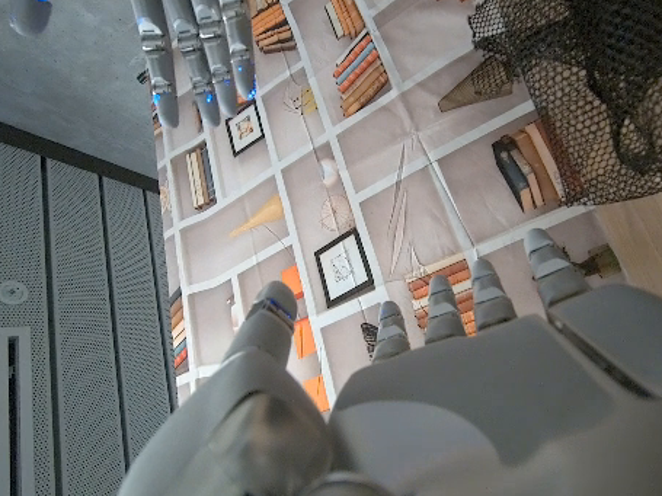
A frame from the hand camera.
Of the spot at [178, 329] and the spot at [51, 179], the one in front from the camera's view is the spot at [178, 329].
distance from the spot at [122, 61] to the spot at [266, 268] is roughly 100.9 cm
distance from the spot at [178, 329] to the spot at [85, 150] is roughly 118.0 cm
The spot at [85, 150] appears at a camera distance of 153.3 cm.
The z-distance from the camera to the spot at [322, 191] is 64.2 cm.
